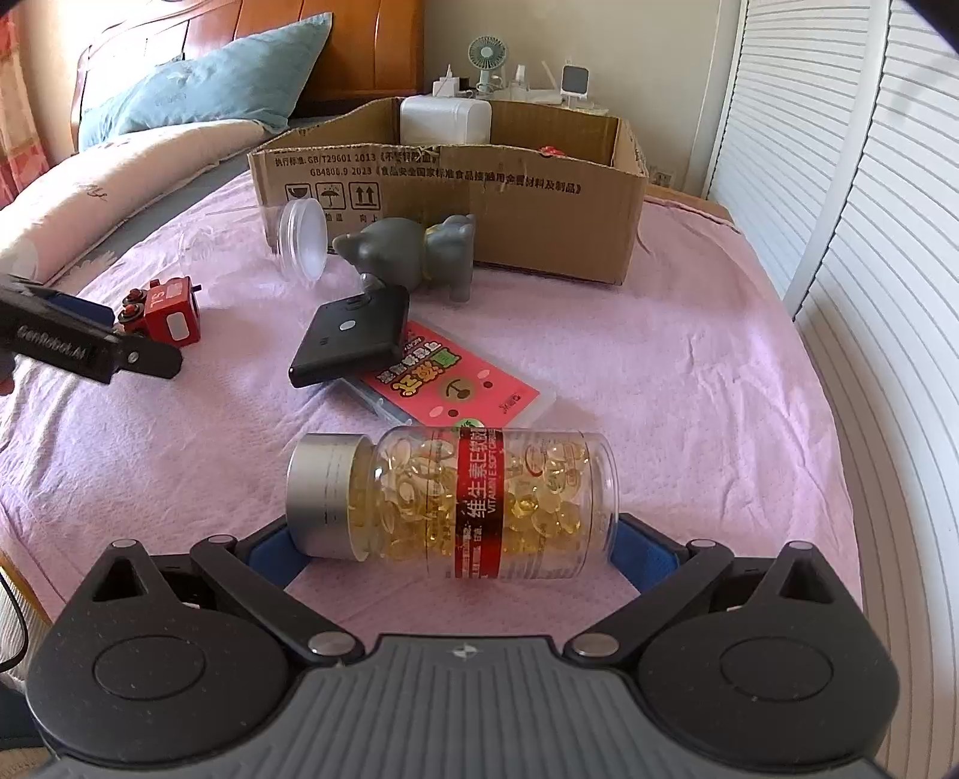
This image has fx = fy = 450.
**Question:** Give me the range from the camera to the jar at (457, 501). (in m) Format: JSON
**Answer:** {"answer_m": 0.108}

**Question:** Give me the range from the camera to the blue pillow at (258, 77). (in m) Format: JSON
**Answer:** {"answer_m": 0.772}

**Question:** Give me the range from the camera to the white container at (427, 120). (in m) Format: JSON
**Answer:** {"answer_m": 0.361}

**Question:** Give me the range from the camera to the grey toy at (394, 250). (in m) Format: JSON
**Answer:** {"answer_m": 0.214}

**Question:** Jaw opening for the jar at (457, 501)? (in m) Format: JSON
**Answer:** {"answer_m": 0.040}

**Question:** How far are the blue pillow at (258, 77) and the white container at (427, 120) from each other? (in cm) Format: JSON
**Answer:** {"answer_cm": 82.8}

